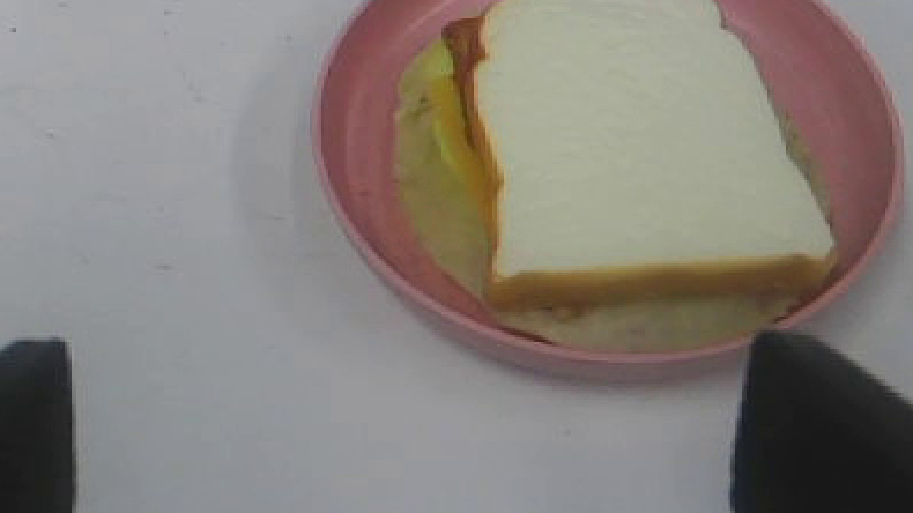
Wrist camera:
The sandwich at (636, 153) lies to the gripper's right.
Lining my fingers up with the pink plate at (361, 130) takes a sideways move of 1 centimetre to the left.
By my estimate, the sandwich at (636, 153) is 38 centimetres from the camera.
The pink plate at (361, 130) lies at roughly 44 centimetres from the camera.
